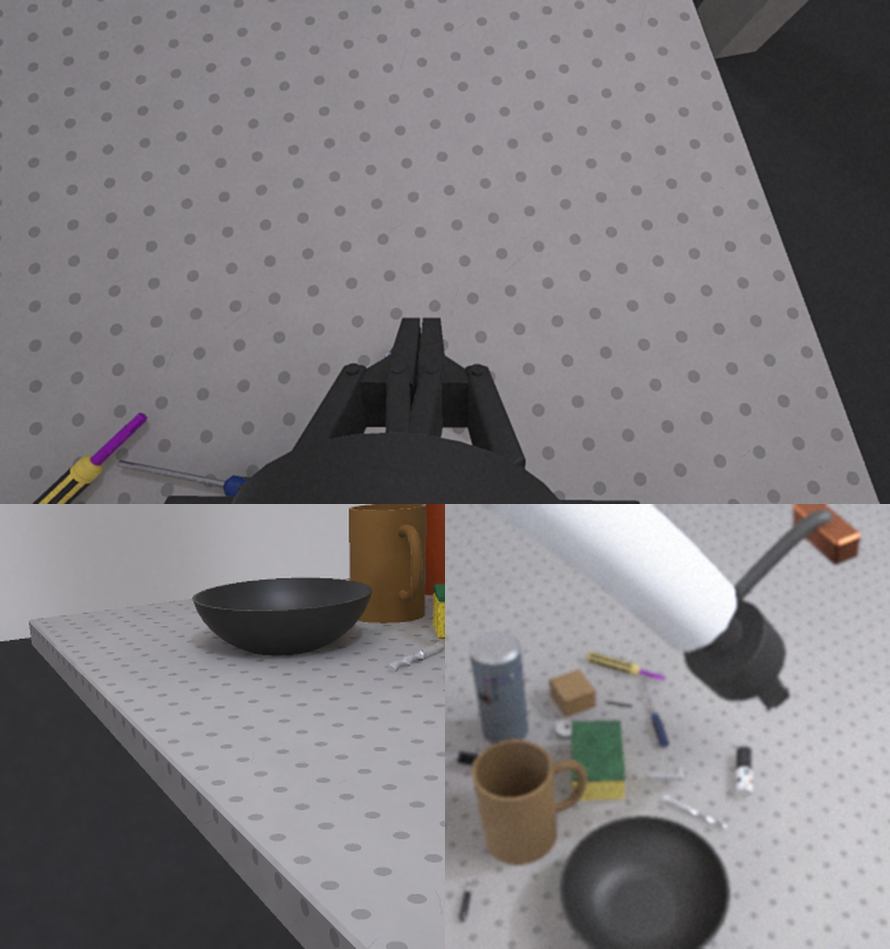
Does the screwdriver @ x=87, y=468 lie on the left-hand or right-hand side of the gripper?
left
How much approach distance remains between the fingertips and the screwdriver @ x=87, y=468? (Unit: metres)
~0.028 meters
